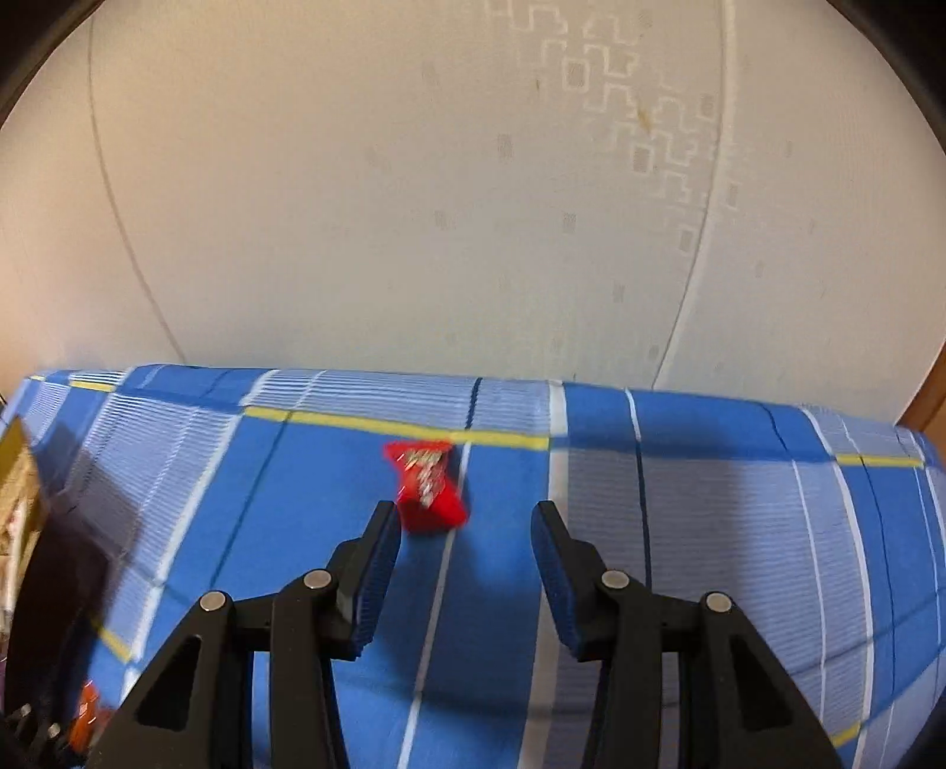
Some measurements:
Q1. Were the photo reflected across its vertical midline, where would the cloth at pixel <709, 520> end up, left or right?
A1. left

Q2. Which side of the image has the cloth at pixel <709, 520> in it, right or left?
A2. right

